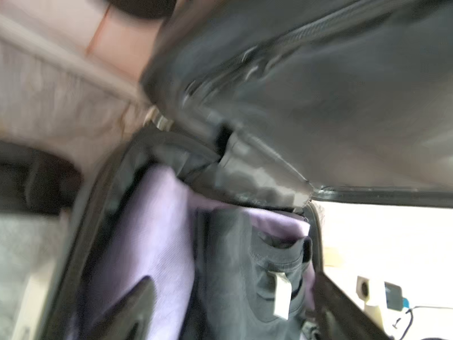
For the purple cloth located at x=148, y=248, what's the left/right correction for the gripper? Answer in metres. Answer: Roughly 0.048 metres left.
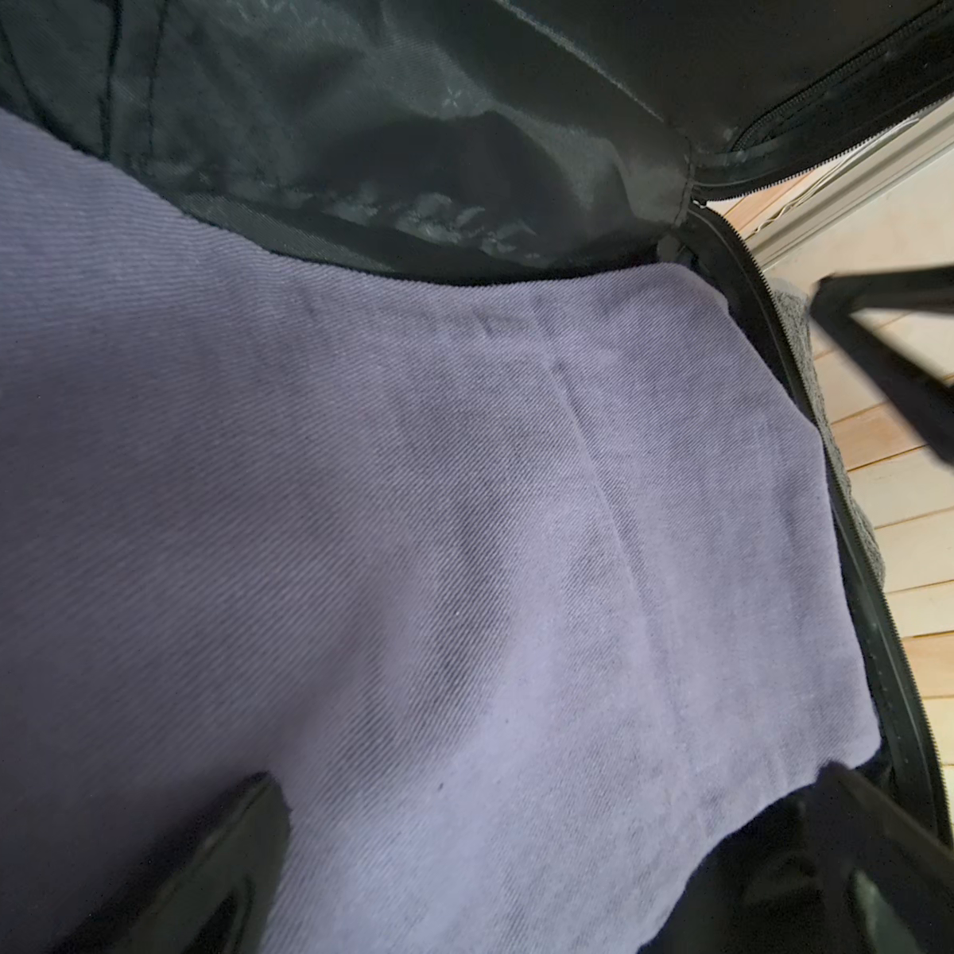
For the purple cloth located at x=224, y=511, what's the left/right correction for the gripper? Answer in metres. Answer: Roughly 0.065 metres left.
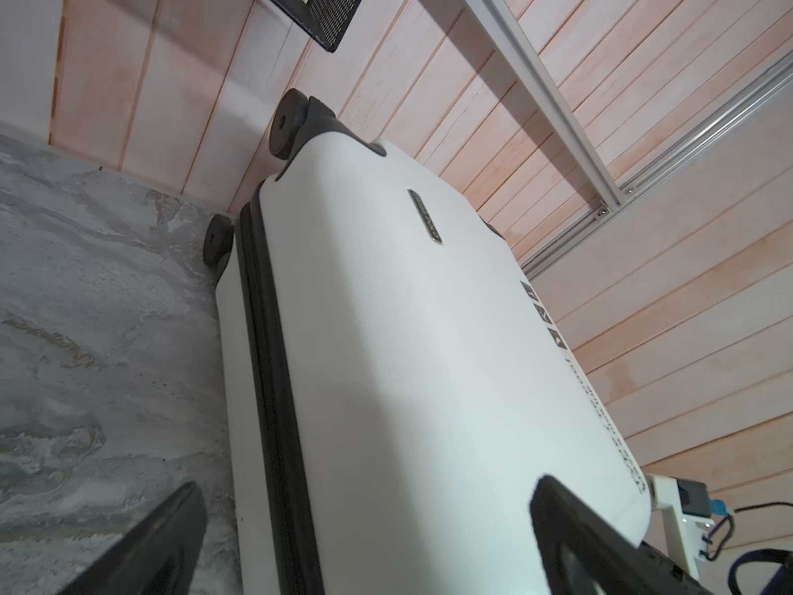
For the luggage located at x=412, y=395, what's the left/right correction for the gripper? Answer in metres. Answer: Roughly 0.023 metres right.
